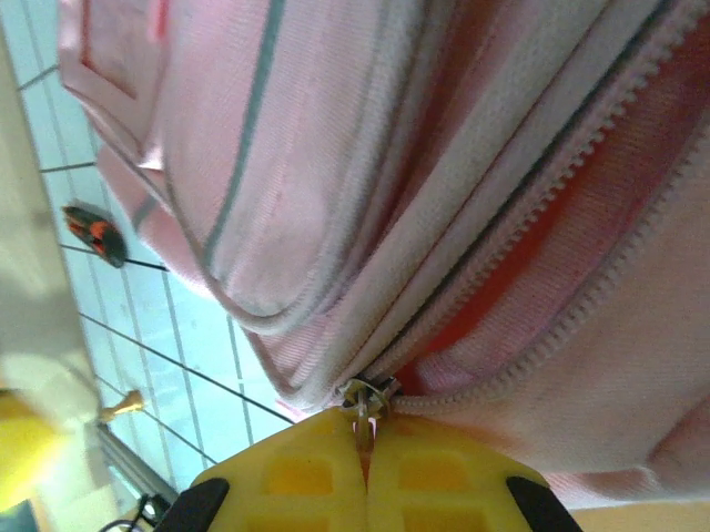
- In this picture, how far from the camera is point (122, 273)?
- 0.472m
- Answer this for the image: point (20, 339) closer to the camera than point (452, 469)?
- no
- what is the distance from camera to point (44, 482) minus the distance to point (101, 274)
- 0.172m
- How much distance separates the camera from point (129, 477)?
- 0.662m
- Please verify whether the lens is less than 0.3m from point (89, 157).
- no
